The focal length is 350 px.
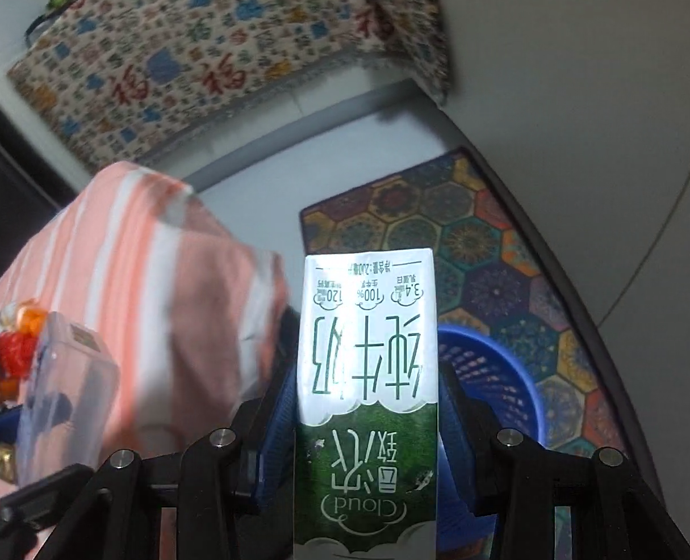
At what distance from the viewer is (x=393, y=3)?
53.6 centimetres

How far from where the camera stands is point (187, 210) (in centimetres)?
39.5

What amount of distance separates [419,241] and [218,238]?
505mm

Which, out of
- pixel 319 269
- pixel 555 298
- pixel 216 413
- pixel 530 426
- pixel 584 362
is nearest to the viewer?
pixel 319 269

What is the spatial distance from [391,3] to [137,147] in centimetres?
80.2

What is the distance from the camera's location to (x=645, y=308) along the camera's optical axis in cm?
29.4

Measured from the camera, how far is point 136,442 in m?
0.177

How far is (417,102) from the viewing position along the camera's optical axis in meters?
1.000

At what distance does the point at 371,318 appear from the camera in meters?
0.116

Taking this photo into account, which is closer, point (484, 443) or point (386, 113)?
point (484, 443)

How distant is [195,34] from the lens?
64.3 cm

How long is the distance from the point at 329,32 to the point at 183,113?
0.456 metres

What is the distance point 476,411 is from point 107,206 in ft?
1.408

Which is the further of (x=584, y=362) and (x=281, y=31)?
(x=281, y=31)

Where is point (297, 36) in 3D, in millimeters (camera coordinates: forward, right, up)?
(725, -131, 625)

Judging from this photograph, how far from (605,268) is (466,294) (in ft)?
0.996

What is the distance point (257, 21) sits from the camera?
2.177ft

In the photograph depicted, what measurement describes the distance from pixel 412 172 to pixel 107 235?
735 mm

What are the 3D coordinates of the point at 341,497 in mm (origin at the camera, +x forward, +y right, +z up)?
(93, -2, -68)

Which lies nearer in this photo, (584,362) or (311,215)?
(584,362)

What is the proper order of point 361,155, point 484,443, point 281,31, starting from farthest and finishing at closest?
1. point 361,155
2. point 281,31
3. point 484,443

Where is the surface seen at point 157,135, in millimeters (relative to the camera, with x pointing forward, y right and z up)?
(847, -556, 419)

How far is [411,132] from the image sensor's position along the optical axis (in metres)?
0.938
